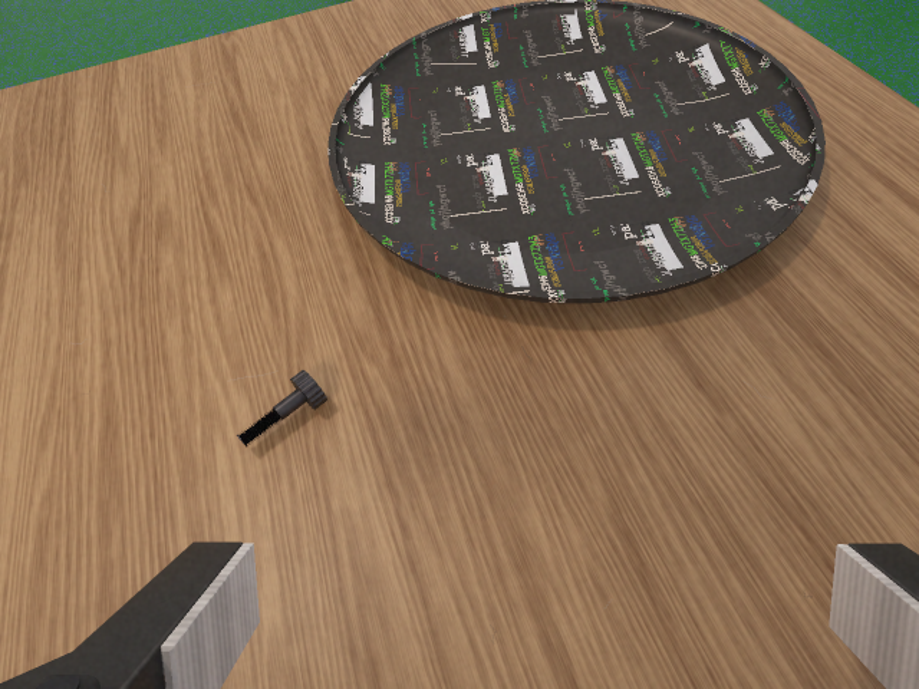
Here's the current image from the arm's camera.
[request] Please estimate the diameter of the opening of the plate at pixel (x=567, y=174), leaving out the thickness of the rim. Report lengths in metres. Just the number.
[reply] 0.221
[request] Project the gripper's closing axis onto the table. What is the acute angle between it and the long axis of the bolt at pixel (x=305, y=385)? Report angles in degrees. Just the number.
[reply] 44
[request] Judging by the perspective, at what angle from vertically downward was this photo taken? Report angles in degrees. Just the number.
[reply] 35
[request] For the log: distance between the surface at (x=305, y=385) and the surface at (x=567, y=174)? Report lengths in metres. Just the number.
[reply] 0.158
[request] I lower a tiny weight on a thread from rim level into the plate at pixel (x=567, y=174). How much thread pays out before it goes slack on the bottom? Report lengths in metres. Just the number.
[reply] 0.014
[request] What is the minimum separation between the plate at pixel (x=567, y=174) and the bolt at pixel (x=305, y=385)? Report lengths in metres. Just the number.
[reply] 0.060
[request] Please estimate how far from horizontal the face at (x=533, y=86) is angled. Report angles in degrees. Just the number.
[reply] 0
